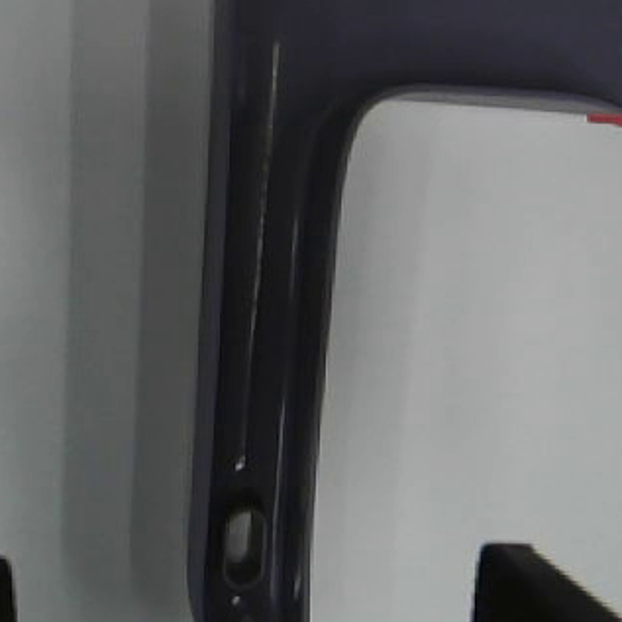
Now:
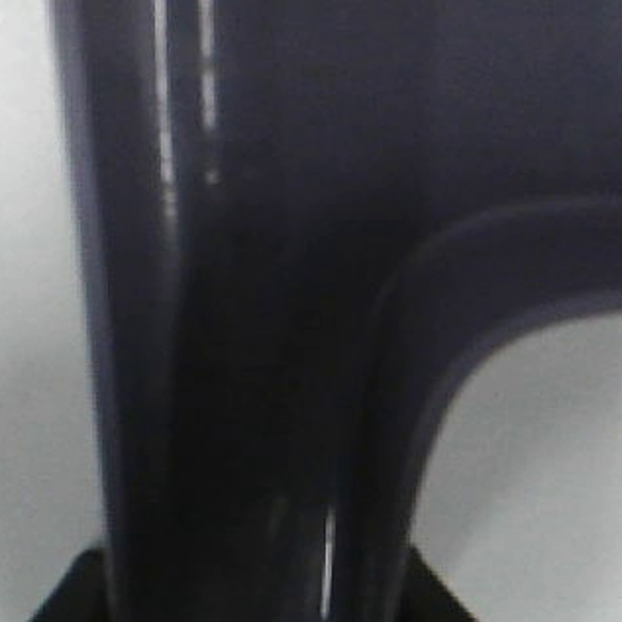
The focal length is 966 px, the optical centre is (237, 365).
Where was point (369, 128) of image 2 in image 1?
[260, 46]
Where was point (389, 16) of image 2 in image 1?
[266, 1]
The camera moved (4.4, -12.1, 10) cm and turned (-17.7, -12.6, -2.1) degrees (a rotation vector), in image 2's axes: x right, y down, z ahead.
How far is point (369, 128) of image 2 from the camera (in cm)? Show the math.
Match in image 1: (260, 46)
Lens distortion: small
Without the rotation = (260, 46) rotated by (17.7, 12.6, 2.1) degrees = (524, -351)
Parallax in y = -351 − 128 = -479 px
Pixels from centre = -351 − 365 = -716 px
Depth = (focal length × move down − pixels from centre × move ahead) / parallax = (966 × (-12.1) − (-716) × 10) / (-479) = (-11688.6 − (-7160)) / (-479) = -4528.6 / (-479) = 9.5 cm
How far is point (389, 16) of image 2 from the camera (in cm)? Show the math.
Match in image 1: (266, 1)
Lens distortion: small
Without the rotation = (266, 1) rotated by (17.7, 12.6, 2.1) degrees = (536, -418)
Parallax in y = -418 − 16 = -434 px
Pixels from centre = -418 − 365 = -783 px
Depth = (focal length × move down − pixels from centre × move ahead) / parallax = (966 × (-12.1) − (-783) × 10) / (-434) = (-11688.6 − (-7830)) / (-434) = -3858.6 / (-434) = 8.9 cm
